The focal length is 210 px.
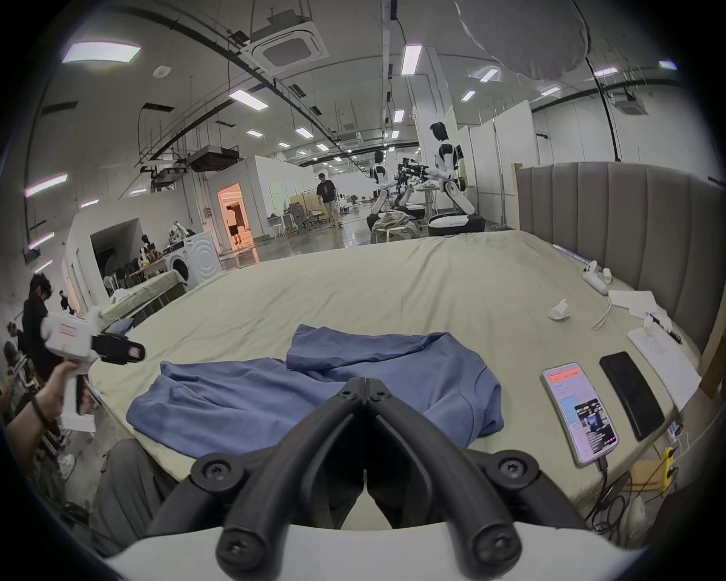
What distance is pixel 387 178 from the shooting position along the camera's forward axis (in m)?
3.59

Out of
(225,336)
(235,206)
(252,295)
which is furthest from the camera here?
(235,206)

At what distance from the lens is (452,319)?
0.39m

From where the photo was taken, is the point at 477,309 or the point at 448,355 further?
the point at 477,309

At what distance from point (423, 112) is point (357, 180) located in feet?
11.49

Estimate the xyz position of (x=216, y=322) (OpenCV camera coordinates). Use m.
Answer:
(-0.451, 0.096, 0.559)

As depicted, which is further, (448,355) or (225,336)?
(225,336)

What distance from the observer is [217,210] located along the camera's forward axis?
6490mm

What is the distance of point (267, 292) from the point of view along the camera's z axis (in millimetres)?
711

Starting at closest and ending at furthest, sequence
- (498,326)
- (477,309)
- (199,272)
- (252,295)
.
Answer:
(498,326)
(477,309)
(252,295)
(199,272)

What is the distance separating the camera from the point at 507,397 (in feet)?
0.70

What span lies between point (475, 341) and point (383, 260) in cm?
54.8

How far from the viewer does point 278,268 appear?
101.1cm

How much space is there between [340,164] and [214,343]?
844.3cm

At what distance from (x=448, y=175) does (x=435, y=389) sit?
2.49 metres

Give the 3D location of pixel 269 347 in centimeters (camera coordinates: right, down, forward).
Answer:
(-19.3, 11.6, 40.7)

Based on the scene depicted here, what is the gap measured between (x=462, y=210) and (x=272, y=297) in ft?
8.30

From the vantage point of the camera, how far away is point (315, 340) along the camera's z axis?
14.96 inches

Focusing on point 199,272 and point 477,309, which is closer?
point 477,309

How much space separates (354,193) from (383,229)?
6.61 meters

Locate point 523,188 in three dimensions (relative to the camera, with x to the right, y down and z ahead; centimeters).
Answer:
(81.4, -52.2, 81.4)

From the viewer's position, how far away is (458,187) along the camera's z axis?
2.26 meters

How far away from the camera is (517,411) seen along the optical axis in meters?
0.19
